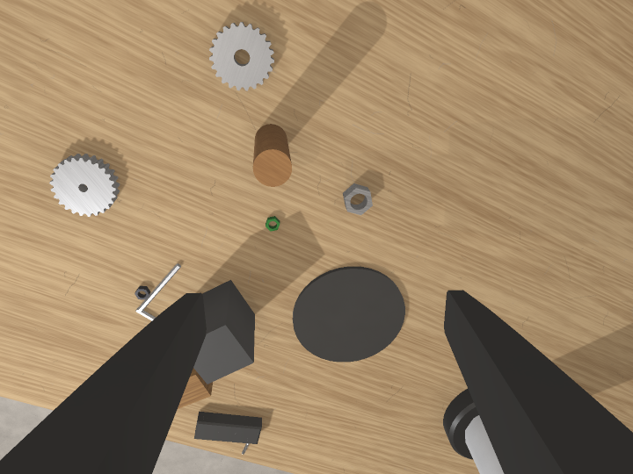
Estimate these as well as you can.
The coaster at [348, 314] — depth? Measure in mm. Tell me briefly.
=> Around 398 mm.
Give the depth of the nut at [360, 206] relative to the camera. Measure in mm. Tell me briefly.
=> Approximately 354 mm.
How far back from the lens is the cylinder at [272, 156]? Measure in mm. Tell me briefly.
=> Estimated at 271 mm.
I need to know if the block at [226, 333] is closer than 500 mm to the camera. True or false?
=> true
